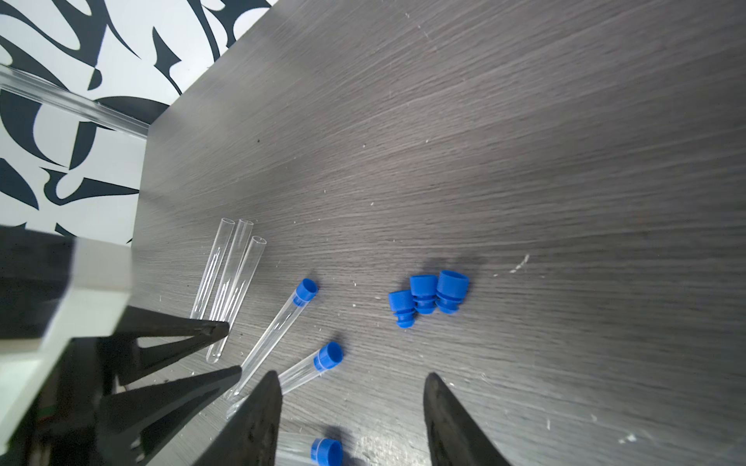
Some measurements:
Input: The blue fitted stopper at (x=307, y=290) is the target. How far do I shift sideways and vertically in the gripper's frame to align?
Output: 4.6 cm left, 4.7 cm down
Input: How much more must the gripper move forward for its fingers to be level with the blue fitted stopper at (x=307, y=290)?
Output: roughly 11.2 cm
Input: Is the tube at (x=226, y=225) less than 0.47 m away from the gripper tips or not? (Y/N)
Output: Y
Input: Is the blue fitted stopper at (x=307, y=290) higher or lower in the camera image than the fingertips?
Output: higher
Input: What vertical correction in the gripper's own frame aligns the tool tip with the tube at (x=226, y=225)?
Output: 5.8 cm down
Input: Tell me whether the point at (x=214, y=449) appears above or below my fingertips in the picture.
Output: below
